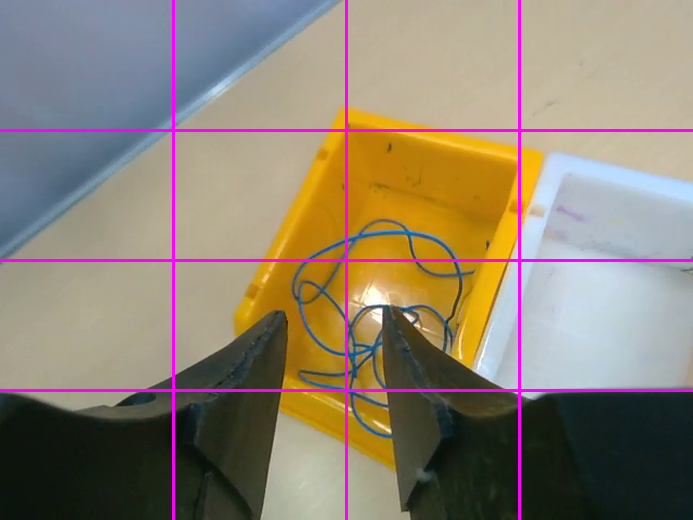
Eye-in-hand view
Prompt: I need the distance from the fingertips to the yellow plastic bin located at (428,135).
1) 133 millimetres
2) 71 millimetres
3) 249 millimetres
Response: 1

